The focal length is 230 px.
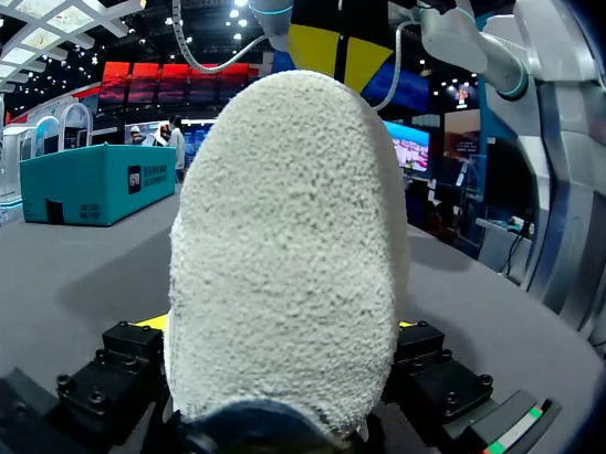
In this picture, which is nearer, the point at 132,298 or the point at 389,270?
the point at 389,270

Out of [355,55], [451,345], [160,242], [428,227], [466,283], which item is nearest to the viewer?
[355,55]

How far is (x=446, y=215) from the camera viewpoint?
344.5 cm

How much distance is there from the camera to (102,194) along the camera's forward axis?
0.276 meters

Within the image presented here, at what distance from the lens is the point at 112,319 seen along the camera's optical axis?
0.118 meters

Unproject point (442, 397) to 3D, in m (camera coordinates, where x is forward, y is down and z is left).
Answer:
(0.039, 0.042, -0.037)

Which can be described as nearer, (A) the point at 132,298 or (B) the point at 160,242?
(A) the point at 132,298

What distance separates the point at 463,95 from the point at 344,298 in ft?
17.232

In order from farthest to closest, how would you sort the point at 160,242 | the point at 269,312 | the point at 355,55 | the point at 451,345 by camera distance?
the point at 160,242 > the point at 451,345 > the point at 355,55 > the point at 269,312

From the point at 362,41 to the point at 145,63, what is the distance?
6.228 meters

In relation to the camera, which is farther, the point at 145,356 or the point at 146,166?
the point at 146,166

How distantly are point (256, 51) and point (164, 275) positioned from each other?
567.2cm

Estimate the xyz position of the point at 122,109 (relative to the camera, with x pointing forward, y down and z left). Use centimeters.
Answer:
(364.2, -272.8, 404.5)

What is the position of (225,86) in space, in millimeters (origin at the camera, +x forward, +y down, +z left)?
(4305, -3128, 1659)

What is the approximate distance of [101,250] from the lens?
0.704ft

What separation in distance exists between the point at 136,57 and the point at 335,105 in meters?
6.402

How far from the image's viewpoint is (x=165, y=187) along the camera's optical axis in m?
0.546

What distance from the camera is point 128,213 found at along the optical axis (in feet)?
1.184

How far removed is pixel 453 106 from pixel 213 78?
202.58 inches

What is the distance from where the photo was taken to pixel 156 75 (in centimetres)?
371.8

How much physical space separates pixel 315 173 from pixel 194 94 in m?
5.581

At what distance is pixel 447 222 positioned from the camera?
3.446 metres

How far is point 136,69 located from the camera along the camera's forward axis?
11.322 ft
